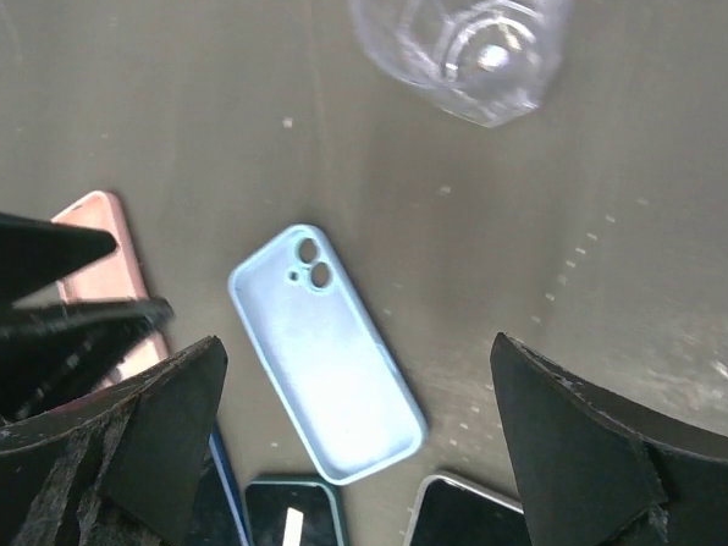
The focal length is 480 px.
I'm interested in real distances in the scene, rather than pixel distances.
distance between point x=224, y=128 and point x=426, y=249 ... 0.17 m
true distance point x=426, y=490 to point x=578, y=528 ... 0.19 m
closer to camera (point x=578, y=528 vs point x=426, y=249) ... Point x=578, y=528
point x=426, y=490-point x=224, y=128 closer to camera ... Point x=426, y=490
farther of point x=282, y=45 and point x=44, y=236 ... Point x=282, y=45
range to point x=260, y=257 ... 0.31 m
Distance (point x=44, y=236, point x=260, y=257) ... 0.12 m
